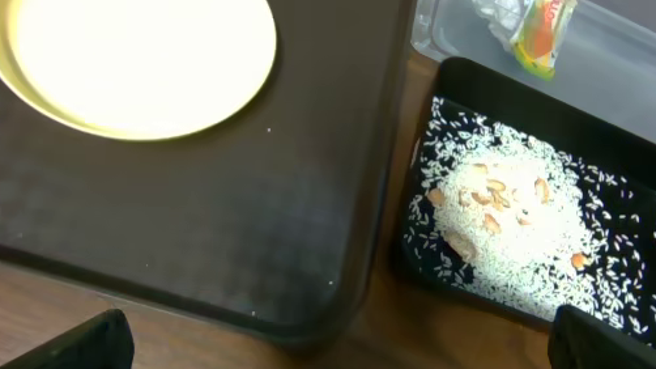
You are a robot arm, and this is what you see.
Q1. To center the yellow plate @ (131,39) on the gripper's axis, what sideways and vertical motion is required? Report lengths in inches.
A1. left: 5.8 and up: 1.7

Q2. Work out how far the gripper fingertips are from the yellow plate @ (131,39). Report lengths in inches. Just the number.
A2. 11.7

